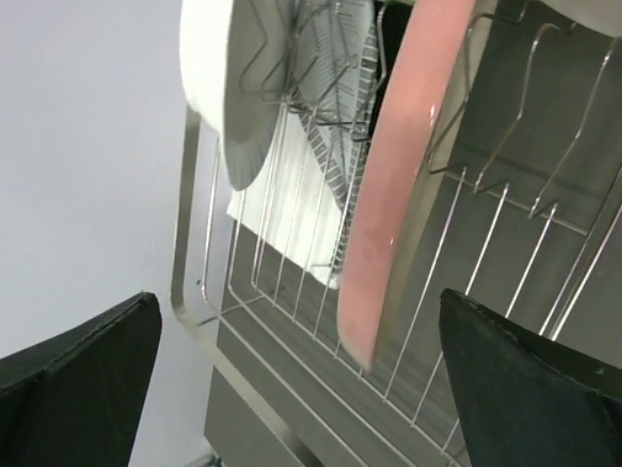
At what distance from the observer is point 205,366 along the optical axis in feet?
2.139

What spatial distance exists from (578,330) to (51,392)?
30.2cm

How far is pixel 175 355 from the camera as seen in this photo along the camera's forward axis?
1.988 ft

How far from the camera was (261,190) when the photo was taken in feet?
1.635

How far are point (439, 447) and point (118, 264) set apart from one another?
1.156 feet

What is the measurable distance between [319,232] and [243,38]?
180mm

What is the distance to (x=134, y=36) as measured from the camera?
40.8 cm

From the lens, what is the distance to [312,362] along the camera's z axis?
49.3 centimetres

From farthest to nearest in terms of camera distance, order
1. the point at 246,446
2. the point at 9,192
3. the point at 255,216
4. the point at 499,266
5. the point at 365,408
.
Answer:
the point at 246,446, the point at 255,216, the point at 365,408, the point at 9,192, the point at 499,266

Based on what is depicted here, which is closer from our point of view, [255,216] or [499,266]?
[499,266]

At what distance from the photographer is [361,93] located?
0.373m

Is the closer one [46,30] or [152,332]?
[152,332]

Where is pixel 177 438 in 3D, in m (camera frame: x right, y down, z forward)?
(-0.192, 0.295, 0.680)

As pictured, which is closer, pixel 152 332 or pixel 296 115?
pixel 152 332

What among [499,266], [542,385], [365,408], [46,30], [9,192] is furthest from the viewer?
[365,408]

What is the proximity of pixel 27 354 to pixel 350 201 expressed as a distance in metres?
0.329

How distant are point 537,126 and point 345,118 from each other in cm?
14.5

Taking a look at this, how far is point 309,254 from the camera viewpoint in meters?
0.458

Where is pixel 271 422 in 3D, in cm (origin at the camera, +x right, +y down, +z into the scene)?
(-3.1, 14.7, 37.2)

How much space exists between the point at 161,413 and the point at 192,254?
0.241m

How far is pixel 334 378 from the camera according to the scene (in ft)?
1.547

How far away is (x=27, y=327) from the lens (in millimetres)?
456

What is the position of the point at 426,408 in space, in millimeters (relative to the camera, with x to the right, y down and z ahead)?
(95, 143, 393)
